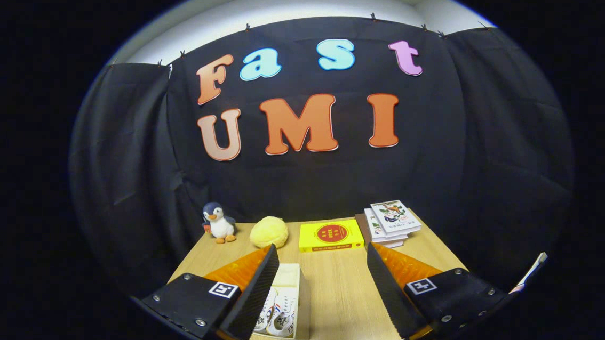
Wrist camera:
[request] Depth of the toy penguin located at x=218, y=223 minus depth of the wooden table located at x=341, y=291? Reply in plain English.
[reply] Roughly 32.2 cm farther from the camera.
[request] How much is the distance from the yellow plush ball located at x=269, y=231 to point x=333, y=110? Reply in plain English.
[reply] Around 70.1 cm, point to point.
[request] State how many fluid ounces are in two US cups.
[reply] 16 fluid ounces
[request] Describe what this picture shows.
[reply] A fisheye view shows a two-fingered gripper over a wooden table holding several objects, in front of a black curtain with colourful letters on it.
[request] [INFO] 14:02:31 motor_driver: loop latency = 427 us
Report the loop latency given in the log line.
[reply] The loop latency is 427 us.
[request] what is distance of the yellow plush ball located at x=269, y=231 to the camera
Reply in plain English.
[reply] I'd say 65.9 cm.
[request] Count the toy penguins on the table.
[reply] There is one toy penguin on the table.
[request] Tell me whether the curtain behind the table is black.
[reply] Yes, it is black.
